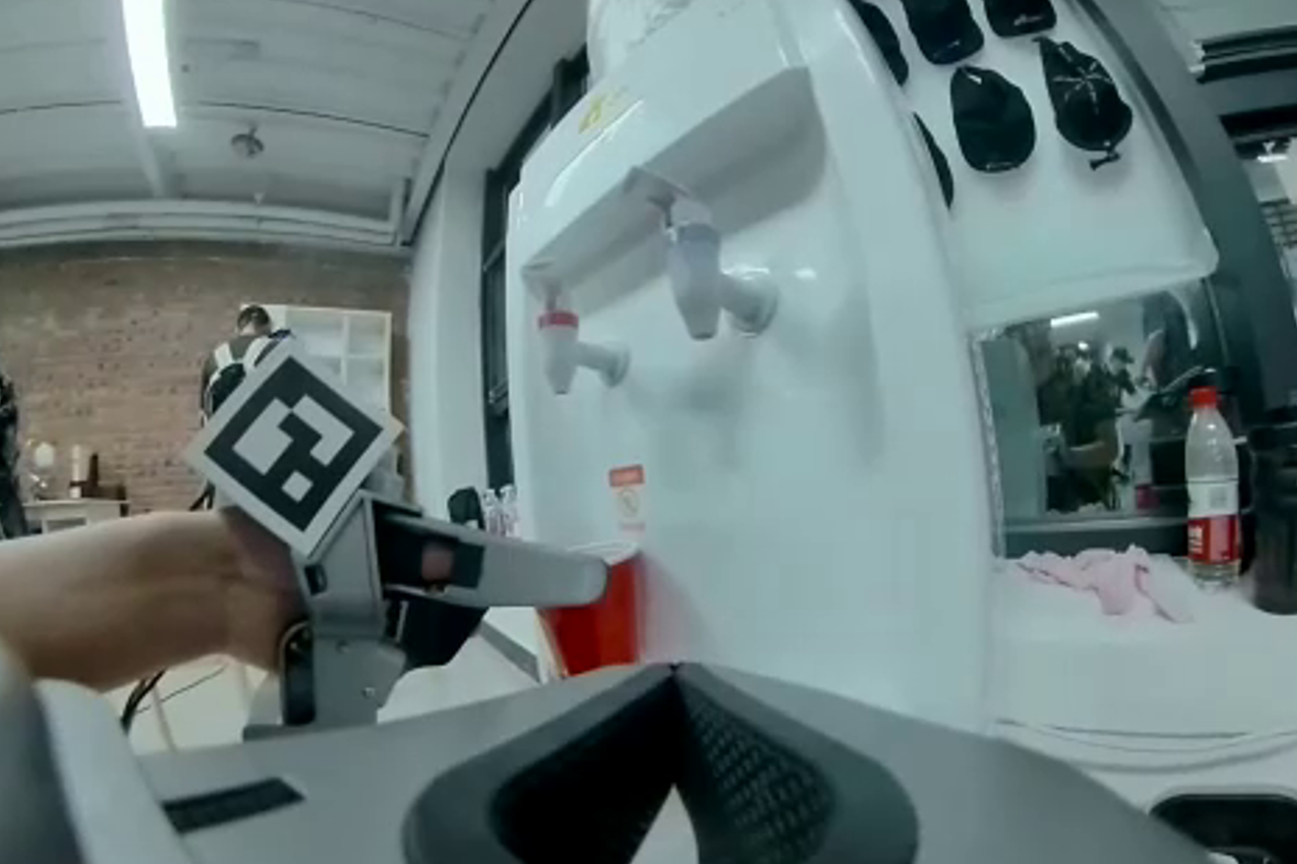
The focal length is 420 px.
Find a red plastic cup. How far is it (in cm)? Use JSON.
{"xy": [593, 636], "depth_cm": 24.5}
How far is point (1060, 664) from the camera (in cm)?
30.3
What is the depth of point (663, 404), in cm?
24.8
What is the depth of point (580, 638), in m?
0.241
